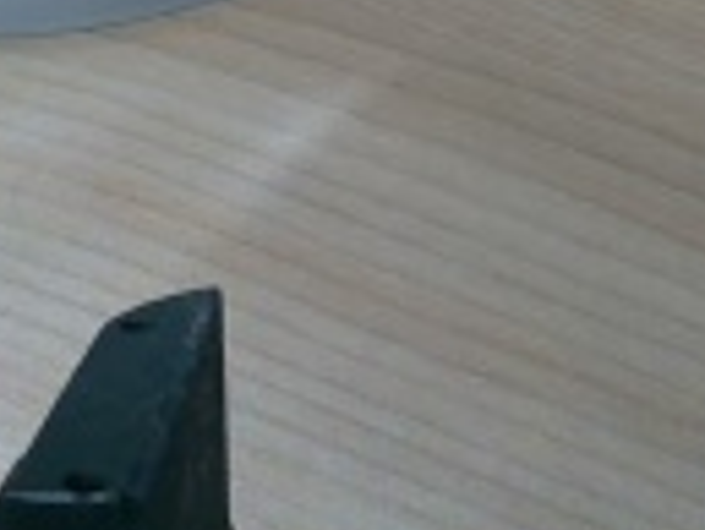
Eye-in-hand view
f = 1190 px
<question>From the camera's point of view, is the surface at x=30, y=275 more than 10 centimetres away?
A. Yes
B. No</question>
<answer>A</answer>
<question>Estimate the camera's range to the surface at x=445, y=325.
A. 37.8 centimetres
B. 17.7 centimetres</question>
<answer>B</answer>
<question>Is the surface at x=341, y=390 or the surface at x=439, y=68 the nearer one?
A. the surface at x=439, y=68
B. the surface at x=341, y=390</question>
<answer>B</answer>
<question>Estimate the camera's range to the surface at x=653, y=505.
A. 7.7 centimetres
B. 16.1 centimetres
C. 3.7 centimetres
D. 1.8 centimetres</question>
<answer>B</answer>
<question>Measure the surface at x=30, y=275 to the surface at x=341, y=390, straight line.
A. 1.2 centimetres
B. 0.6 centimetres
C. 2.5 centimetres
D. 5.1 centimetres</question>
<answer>D</answer>
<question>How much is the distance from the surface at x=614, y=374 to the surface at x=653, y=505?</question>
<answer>2.1 centimetres</answer>
